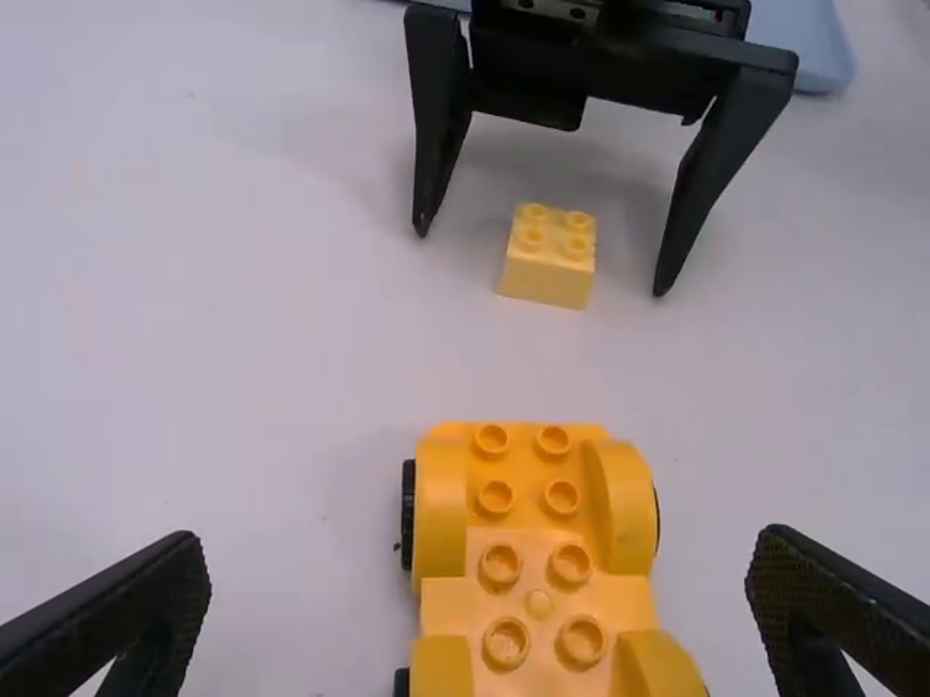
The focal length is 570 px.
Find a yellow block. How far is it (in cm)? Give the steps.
Position in the image: (534, 551)
Endpoints: (414, 559), (651, 559)
Size in the image = 651 - 414 = 237 px
Physical size: about 5.3 cm
Depth = focal length * physical size / size in the image = 570 * 5.3 / 237 = 12.7 cm
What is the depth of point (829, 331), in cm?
22.5
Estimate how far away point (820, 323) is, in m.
0.23
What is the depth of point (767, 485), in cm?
17.5
